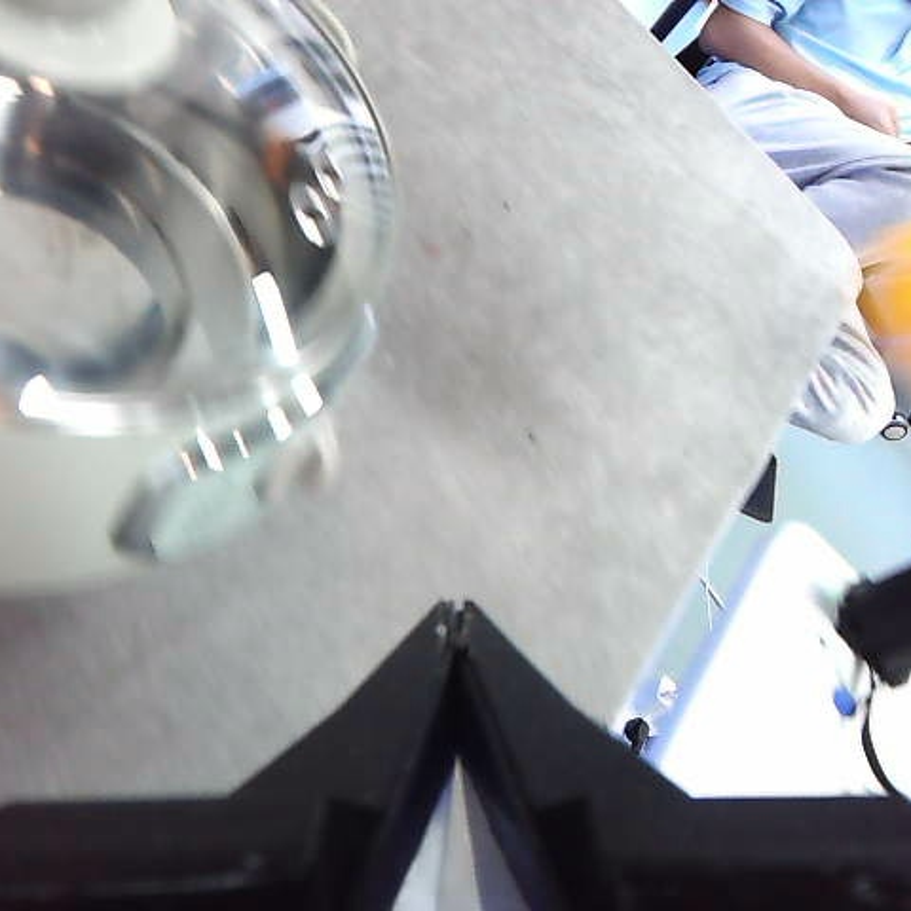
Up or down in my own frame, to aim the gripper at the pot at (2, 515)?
down
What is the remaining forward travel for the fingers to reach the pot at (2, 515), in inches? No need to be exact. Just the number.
4
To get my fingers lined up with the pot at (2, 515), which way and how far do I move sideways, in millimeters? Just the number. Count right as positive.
-131
